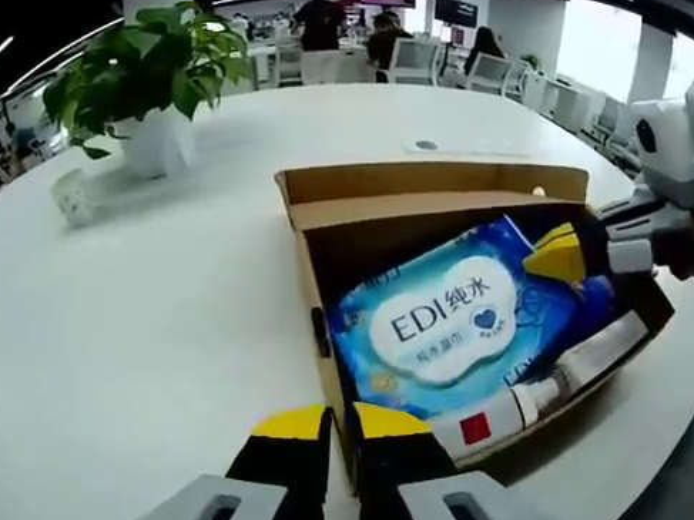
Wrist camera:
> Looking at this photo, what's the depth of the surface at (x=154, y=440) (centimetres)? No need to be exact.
Approx. 16 centimetres.
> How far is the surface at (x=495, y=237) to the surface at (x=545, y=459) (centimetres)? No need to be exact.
Approx. 18 centimetres.
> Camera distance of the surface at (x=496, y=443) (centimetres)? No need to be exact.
Approx. 13 centimetres.
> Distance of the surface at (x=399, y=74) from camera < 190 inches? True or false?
True.
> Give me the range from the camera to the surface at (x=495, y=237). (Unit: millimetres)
Approx. 214 millimetres.
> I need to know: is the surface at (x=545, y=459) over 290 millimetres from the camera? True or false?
False.
